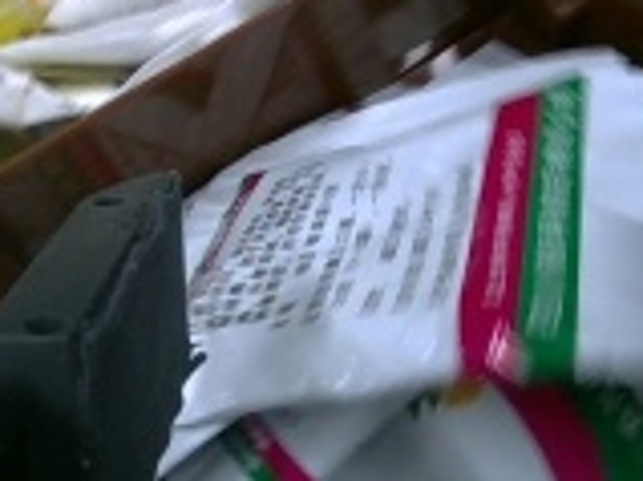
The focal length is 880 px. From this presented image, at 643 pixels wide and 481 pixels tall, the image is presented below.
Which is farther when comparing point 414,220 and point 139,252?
point 414,220

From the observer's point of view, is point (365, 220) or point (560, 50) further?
point (560, 50)

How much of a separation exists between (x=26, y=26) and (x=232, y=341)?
7.2cm

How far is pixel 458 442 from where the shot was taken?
0.415 ft

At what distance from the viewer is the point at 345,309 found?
5.05 inches

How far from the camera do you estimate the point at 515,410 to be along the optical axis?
125 millimetres

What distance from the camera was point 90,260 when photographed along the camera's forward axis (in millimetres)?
81

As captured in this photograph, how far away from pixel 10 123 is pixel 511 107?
86 mm

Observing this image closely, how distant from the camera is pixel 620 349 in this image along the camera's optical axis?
0.302 ft

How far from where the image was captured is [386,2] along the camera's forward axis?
6.34 inches

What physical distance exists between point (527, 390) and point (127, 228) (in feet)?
0.215

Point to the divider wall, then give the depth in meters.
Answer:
(305,50), 0.158 meters

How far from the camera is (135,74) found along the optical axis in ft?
0.473

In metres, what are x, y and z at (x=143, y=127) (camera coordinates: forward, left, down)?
(0.148, 0.030, -0.019)

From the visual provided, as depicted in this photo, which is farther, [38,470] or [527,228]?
[527,228]

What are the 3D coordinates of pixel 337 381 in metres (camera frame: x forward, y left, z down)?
(0.120, -0.002, 0.019)

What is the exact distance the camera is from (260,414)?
5.00 inches
